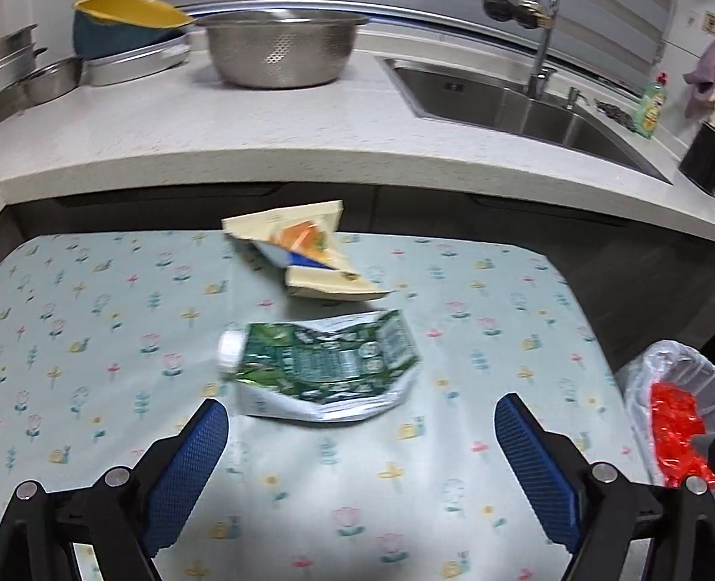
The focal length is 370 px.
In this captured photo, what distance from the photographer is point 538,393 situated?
254mm

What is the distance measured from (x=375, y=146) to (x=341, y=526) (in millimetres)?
335

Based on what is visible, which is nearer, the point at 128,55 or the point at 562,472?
the point at 562,472

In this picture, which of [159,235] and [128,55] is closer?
[159,235]

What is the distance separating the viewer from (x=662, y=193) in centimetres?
45.6

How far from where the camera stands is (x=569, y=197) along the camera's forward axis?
1.327 feet

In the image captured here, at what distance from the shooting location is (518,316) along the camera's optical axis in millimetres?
308

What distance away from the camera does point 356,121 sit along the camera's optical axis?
402mm

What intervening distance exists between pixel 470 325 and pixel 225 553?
0.817ft

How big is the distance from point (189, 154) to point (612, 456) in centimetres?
47.1

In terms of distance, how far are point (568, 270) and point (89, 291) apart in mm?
650

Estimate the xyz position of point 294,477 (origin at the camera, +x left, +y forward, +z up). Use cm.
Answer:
(3.8, 19.9, -11.3)

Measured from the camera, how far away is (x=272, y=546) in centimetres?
16.8

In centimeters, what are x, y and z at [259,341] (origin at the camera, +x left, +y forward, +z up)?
(5.9, 21.4, -3.1)

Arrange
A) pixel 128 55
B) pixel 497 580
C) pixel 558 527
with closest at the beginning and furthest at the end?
pixel 558 527 < pixel 497 580 < pixel 128 55

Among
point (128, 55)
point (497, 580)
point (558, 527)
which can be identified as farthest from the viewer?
point (128, 55)

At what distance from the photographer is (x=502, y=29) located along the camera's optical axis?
738mm

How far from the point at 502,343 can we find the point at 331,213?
0.18m

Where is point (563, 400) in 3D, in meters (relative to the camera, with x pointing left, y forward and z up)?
(-0.164, 0.250, -0.088)

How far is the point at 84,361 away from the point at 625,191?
0.67m

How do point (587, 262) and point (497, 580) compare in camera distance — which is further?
point (587, 262)

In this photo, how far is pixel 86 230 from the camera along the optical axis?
0.35m

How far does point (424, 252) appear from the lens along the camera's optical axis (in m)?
0.35
